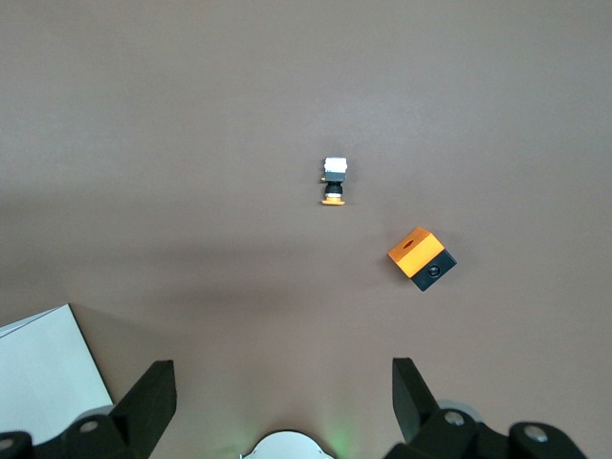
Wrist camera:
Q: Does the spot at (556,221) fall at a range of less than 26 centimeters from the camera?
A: no
